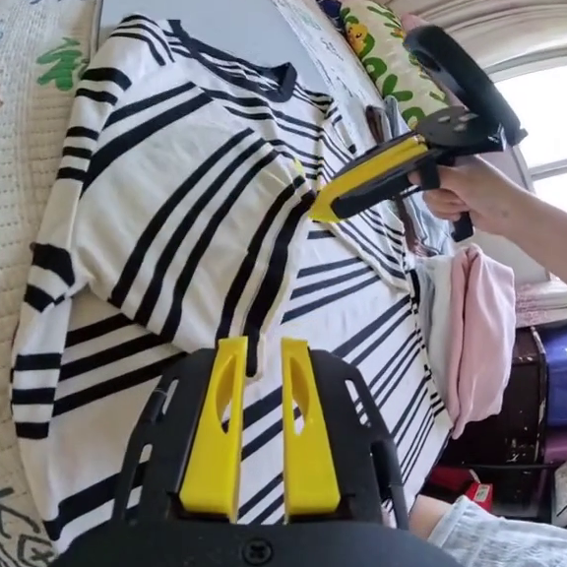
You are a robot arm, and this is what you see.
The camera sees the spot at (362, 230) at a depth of 49 cm.
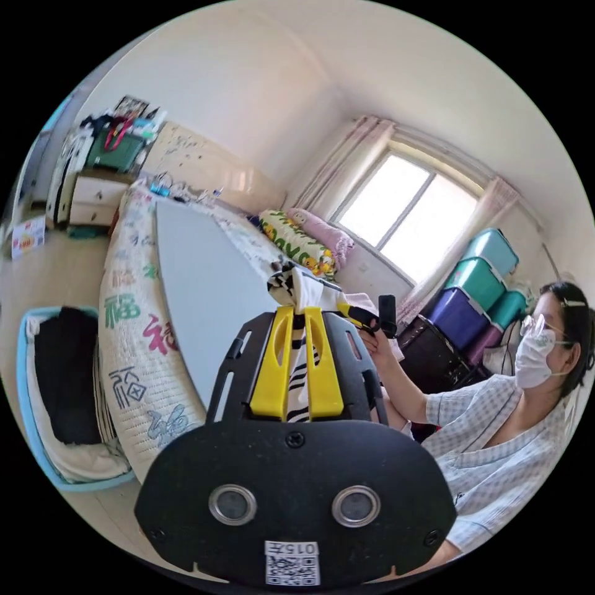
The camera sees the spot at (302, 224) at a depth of 223 cm.
